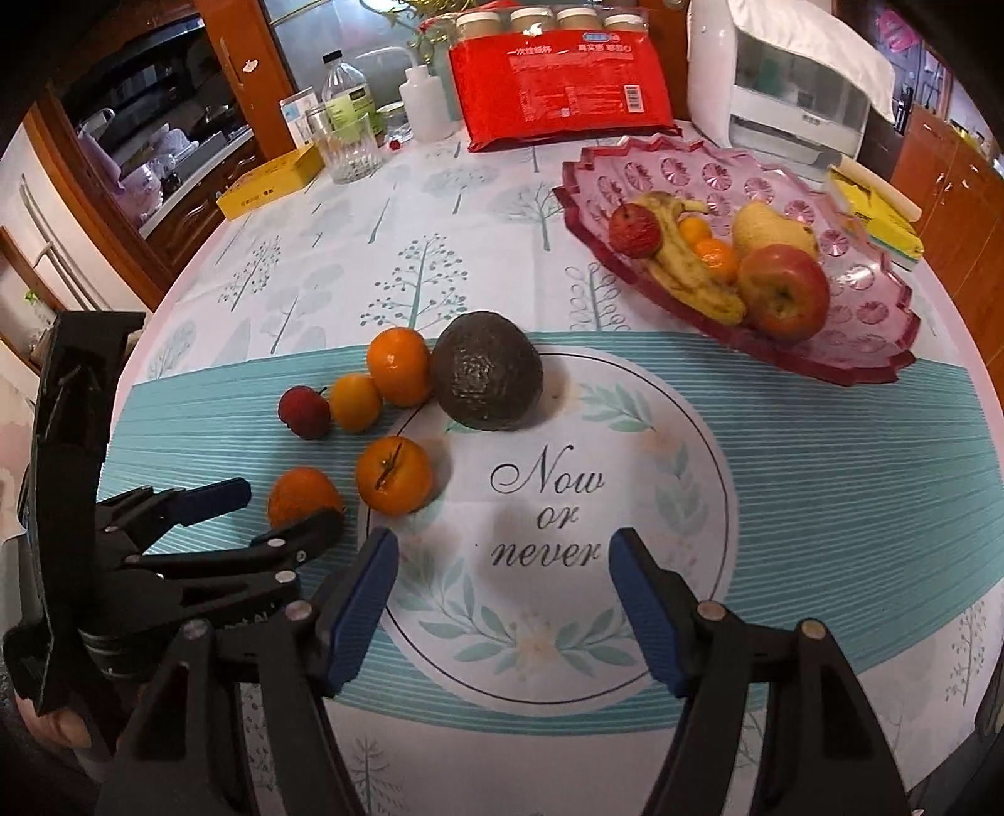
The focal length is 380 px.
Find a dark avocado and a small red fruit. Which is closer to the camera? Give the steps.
Dark avocado: at (486, 366), depth ≈ 17.3 cm
Small red fruit: at (305, 412), depth ≈ 20.4 cm
Compare the depths: 17.3 < 20.4
Answer: dark avocado
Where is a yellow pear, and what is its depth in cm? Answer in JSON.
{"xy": [758, 228], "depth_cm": 19.8}
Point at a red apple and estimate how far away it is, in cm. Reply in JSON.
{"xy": [782, 287], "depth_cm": 17.0}
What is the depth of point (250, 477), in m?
0.221
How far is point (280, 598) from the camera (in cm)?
10.3
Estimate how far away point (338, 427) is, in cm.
22.8
